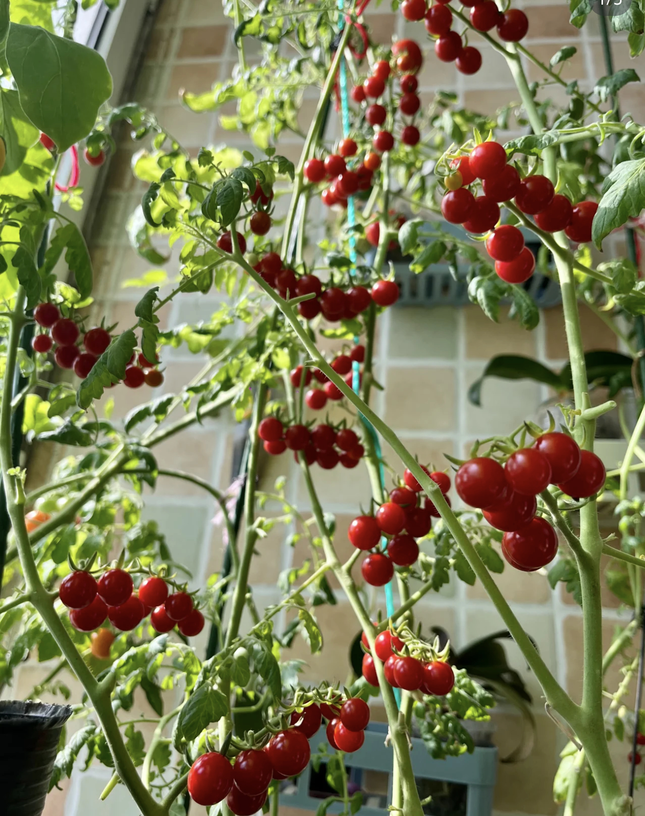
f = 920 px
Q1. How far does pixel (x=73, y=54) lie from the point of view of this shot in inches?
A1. around 17.0 in

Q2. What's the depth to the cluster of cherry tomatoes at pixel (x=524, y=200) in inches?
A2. around 19.2 in

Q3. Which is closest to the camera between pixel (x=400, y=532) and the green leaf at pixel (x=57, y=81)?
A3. the green leaf at pixel (x=57, y=81)

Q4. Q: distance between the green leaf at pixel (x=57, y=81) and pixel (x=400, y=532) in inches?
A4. around 13.1 in

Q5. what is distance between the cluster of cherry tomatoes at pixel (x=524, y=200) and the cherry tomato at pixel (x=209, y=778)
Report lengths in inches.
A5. around 13.3 in

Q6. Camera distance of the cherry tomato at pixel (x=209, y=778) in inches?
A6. around 17.9 in

